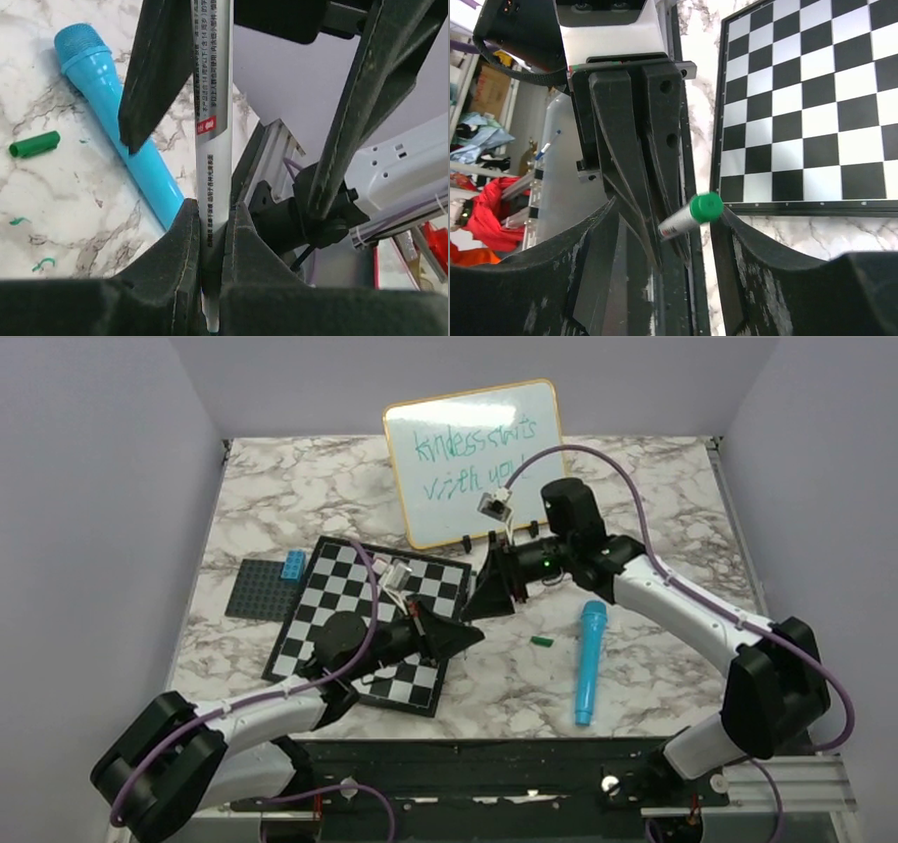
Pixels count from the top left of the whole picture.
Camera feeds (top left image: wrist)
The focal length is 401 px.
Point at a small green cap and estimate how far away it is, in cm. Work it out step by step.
Position in the image: (34, 145)
Edges: (10, 153), (59, 138)
Apparent size = √((59 - 10)² + (153 - 138)²) = 51 px
Actual size ≈ 4.0 cm
Depth = focal length · actual size / apparent size = 401 · 4.0 / 51 = 31.5 cm
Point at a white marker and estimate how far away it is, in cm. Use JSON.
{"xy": [210, 64], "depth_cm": 9.8}
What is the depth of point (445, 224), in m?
1.413
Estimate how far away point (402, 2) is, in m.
0.099
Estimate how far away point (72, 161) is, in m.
0.346
